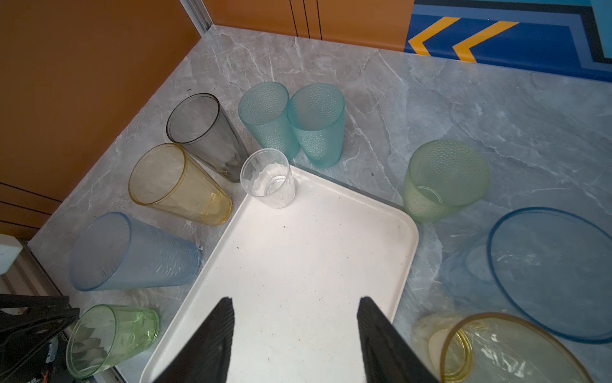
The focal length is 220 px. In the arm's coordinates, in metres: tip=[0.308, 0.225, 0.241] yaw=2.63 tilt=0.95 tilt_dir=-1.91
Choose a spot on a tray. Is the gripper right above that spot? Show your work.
Tray: at (296, 261)
Where the gripper would land: (335, 301)
Offset right in the picture ~ -0.055 m
Offset up in the picture ~ 0.051 m
Picture right, in the arm's axes = (cos(yaw), sin(yaw)) = (cos(2.63), sin(2.63)) = (-0.872, 0.490)
Picture up, in the arm's axes = (-sin(yaw), cos(yaw)) = (-0.490, -0.872)
Move = offset right * picture right + offset up * picture up = -0.055 * (-0.872, 0.490) + 0.051 * (-0.490, -0.872) = (0.023, -0.071) m
New position = tip + move = (0.308, 0.225) + (0.023, -0.071) = (0.331, 0.154) m
Length of the move = sqrt(0.023**2 + (-0.071)**2) = 0.075 m
Lined up (within 0.02 m)? 0.075 >= 0.02, so no
